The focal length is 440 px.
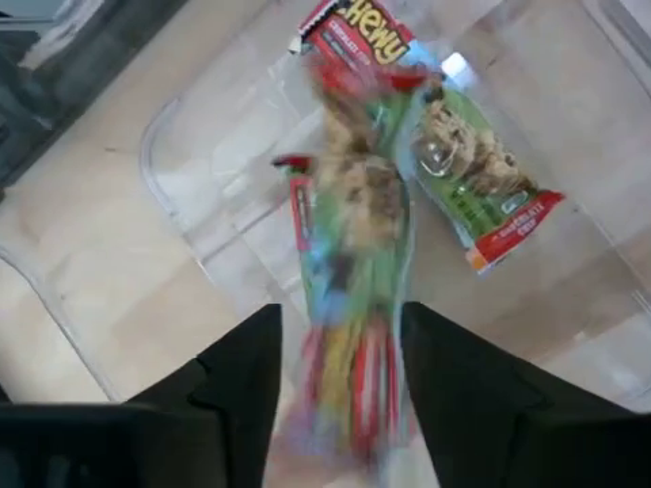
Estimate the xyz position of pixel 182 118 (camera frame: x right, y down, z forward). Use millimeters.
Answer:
(-69, -60, 208)

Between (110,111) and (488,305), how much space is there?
202 mm

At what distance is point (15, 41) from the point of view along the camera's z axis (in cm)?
19.2

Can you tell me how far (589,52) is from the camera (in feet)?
0.566

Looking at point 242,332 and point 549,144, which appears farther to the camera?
point 549,144

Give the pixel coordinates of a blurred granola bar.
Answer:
(345, 293)

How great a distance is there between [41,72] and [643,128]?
0.850 ft

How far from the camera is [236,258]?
0.692 feet

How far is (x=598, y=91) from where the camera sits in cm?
17.4

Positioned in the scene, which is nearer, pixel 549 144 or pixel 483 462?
pixel 483 462

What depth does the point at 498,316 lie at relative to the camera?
0.624 ft

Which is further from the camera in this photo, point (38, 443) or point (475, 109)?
point (475, 109)

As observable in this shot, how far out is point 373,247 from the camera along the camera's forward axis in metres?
0.129

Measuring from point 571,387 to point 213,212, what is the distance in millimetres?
174

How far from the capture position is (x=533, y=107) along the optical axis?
0.586 feet

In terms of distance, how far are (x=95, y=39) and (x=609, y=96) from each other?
8.73 inches

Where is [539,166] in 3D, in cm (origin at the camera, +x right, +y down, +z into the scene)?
(8.6, -3.1, 18.0)

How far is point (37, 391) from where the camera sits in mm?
246
